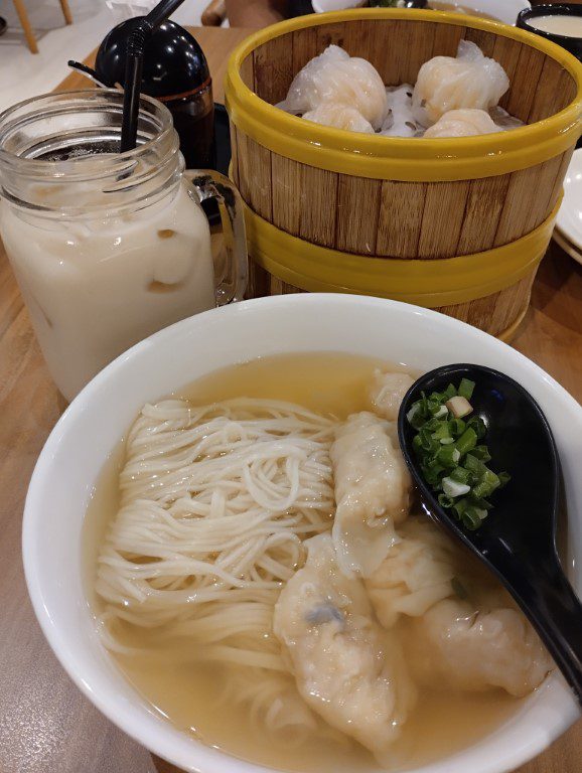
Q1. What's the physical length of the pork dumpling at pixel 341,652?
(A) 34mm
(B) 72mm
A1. B

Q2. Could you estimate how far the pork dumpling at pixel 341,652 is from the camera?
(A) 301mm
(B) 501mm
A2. A

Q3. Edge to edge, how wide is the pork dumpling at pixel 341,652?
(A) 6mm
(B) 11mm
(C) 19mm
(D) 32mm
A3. D

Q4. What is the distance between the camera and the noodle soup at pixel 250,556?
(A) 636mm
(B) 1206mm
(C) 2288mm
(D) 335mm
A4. D

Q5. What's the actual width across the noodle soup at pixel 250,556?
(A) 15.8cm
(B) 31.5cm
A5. A

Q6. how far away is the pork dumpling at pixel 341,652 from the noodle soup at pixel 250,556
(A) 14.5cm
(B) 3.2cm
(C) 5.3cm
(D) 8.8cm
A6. C

